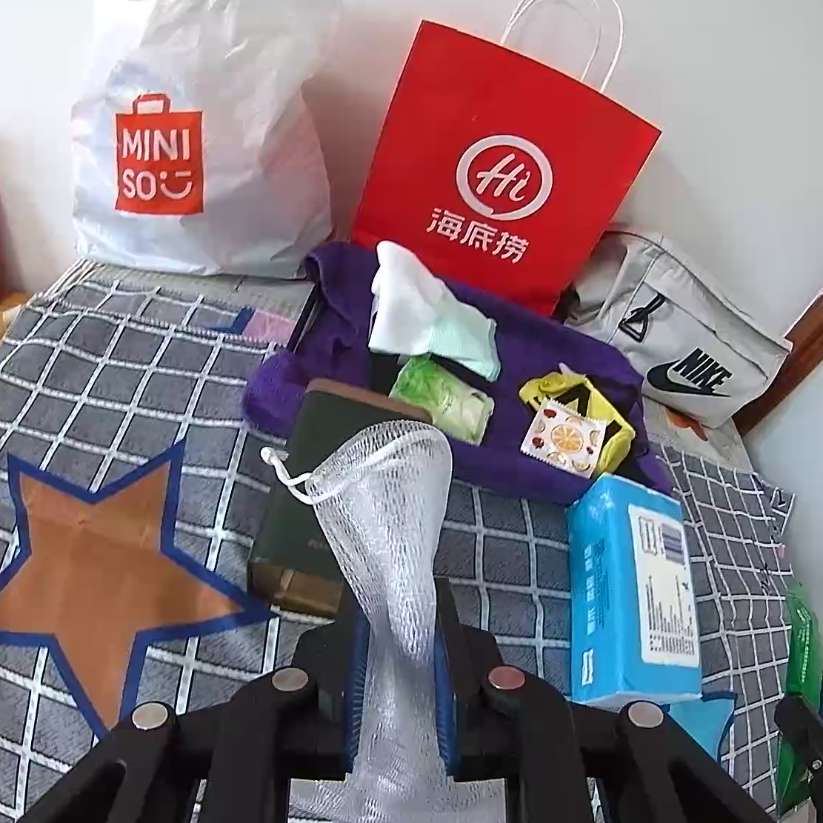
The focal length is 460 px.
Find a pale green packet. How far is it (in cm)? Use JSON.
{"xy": [447, 403], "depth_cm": 33.0}
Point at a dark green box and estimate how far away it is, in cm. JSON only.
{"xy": [290, 535], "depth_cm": 20.5}
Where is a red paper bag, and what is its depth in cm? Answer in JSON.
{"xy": [498, 170], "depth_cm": 32.2}
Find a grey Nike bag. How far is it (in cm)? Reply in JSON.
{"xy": [676, 340], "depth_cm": 42.6}
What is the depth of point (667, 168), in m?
0.379
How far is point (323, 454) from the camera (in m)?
0.234
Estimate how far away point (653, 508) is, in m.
0.300
